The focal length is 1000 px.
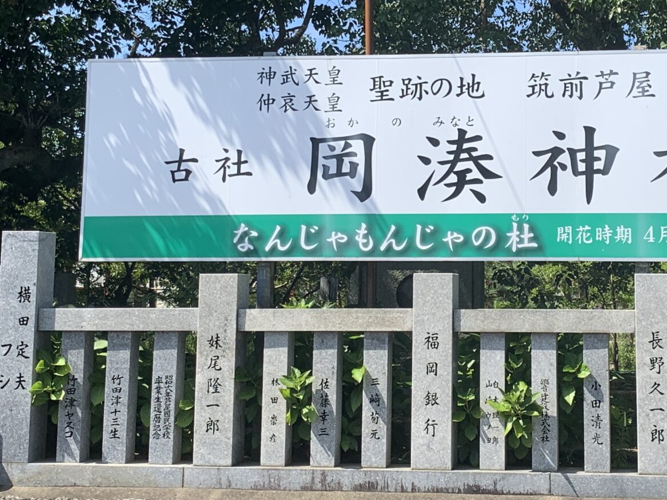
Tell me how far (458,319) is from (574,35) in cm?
750

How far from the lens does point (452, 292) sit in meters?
6.88

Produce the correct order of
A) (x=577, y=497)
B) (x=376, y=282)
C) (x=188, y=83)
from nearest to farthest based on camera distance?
(x=577, y=497)
(x=188, y=83)
(x=376, y=282)

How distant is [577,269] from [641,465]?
19.6 ft

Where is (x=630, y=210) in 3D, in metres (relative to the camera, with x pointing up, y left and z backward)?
(0.27, -2.12, -6.98)

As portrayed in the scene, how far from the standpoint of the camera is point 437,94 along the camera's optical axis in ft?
24.3

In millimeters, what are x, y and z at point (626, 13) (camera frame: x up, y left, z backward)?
(2513, -3112, -10245)

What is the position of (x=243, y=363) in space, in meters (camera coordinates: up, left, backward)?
(-0.79, 0.61, -7.39)

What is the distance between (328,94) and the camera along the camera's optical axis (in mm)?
7636

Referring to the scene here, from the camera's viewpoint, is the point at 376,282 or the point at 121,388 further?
the point at 376,282

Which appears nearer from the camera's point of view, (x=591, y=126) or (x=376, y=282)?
(x=591, y=126)

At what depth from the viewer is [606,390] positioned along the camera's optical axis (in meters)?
6.65

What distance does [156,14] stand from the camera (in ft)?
45.2

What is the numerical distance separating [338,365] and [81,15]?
7974 mm

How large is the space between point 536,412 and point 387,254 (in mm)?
1619

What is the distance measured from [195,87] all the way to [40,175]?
605cm

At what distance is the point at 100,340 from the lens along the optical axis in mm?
7914

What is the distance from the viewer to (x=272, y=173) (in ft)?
25.2

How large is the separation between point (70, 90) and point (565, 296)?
6.47m

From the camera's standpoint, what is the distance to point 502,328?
678 cm

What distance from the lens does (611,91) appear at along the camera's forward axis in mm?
7087

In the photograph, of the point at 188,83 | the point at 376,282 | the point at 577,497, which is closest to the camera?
the point at 577,497

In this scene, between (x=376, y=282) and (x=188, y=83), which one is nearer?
(x=188, y=83)
